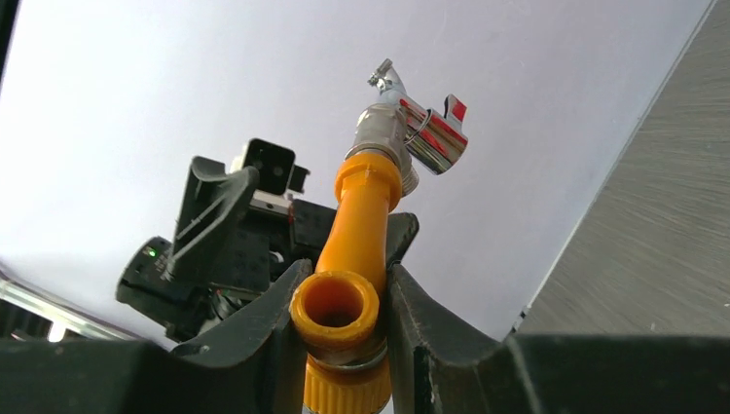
Under 10 inches from the camera, the spot at column 16, row 122?
1: No 2: Yes
1
For the spot at column 18, row 304 and the spot at column 710, row 359, whose distance to the camera is larger?
1: the spot at column 18, row 304 2: the spot at column 710, row 359
1
Where along the depth axis is the spot at column 364, row 380, counting from the camera?
1: 2.4 inches 2: 4.5 inches
2
I'd like the distance from the camera to the spot at column 182, row 10.
1: 25.9 inches 2: 13.0 inches
1
What's the distance to the spot at column 196, row 32 from the camera position?
1: 26.1 inches 2: 56.8 inches
1
